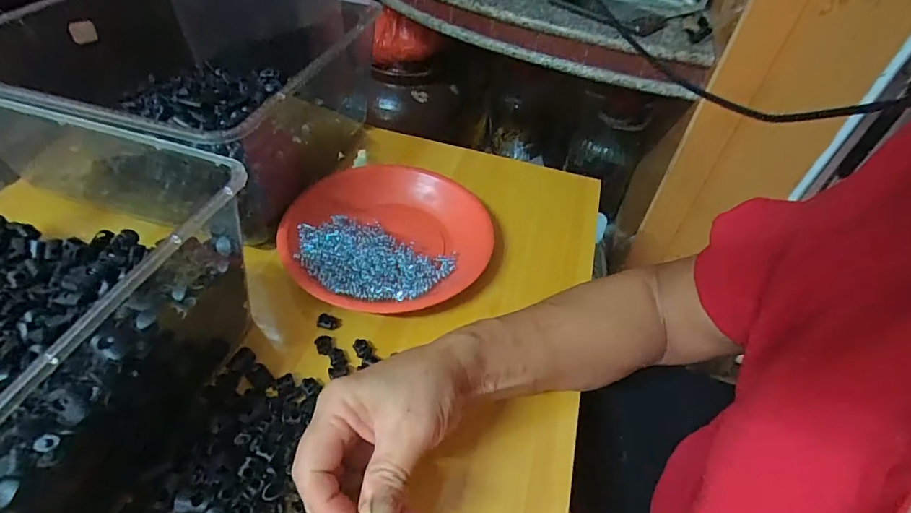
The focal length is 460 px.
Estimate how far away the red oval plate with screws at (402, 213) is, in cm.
44.8
